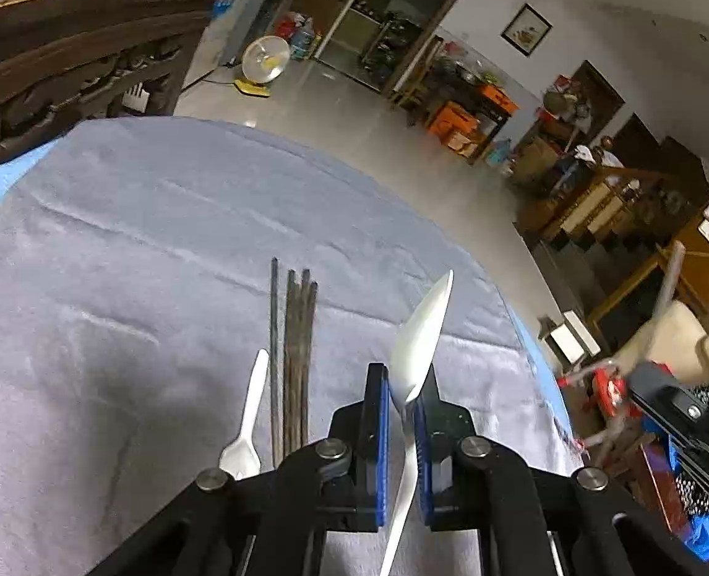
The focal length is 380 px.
What's the as-the-crow-flies distance from the grey cloth @ (117, 255) to the fan @ (265, 60)? Tell me briefly.
2.42 meters or so.
Depth estimate for the grey cloth @ (117, 255), please. Tell me briefly.
Roughly 0.30 meters from the viewpoint.
I want the one farther from the camera, the white plastic spoon @ (421, 335) or the fan @ (265, 60). Tell me briefly.
The fan.
What depth would a depth sensor at the camera report for the spot at (549, 333)? Answer in a sentence.
It's 2.05 meters away.
Which would the camera see as farther away: the spot at (559, 110) or the spot at (554, 23)? Answer in a sentence.
That would be the spot at (559, 110).
How far would I have to move to get from the white plastic spoon @ (421, 335) to the spot at (554, 23) in a straight line? Tell me briefly.
Roughly 4.92 meters.
